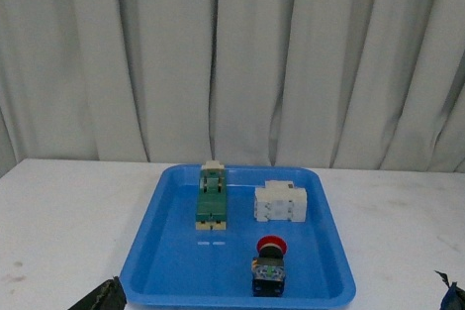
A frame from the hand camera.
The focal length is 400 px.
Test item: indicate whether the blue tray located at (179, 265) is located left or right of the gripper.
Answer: left
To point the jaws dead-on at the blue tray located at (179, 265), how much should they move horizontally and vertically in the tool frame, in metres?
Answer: left 0.088 m, then down 0.256 m
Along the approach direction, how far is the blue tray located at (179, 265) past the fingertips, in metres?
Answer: 0.318 m
